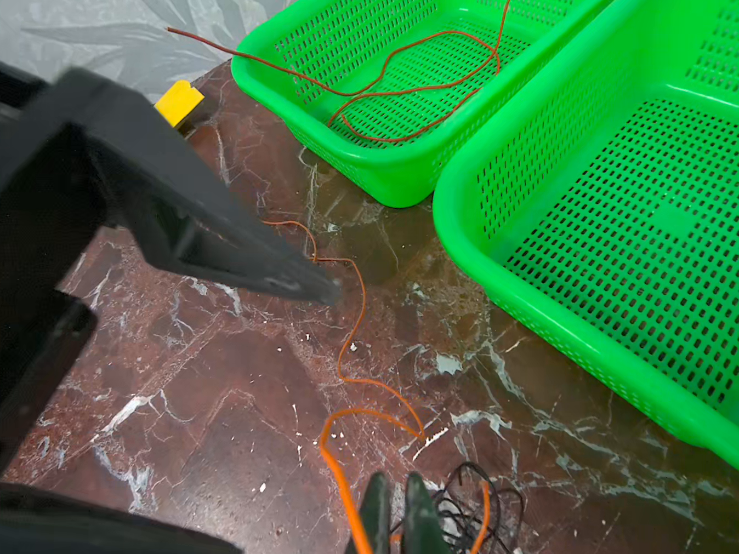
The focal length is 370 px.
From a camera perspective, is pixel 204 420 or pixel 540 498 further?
pixel 204 420

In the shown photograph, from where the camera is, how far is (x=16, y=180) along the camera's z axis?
0.090m

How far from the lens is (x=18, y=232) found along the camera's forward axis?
9.4 centimetres

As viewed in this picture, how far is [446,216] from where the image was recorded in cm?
23.4

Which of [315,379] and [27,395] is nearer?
[27,395]

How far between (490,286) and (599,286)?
0.136 m

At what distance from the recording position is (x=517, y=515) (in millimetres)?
230

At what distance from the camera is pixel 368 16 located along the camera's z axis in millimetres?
456

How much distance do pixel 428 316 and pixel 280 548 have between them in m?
0.185

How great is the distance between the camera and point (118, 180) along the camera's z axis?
0.111 m

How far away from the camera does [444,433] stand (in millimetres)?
262

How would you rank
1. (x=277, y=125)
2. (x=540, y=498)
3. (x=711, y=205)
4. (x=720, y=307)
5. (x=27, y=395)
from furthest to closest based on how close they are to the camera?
(x=277, y=125), (x=711, y=205), (x=720, y=307), (x=540, y=498), (x=27, y=395)

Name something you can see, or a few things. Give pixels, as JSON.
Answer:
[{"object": "orange cable", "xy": [353, 517]}, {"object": "red-brown cable", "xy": [420, 83]}]

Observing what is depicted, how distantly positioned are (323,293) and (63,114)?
0.264 ft

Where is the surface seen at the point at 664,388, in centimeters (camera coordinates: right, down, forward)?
(13.5, 4.8, 16.1)

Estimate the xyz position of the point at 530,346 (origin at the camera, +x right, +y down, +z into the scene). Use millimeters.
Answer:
(125, 50, 279)

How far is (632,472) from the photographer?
0.228m

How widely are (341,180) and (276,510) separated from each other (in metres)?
0.292
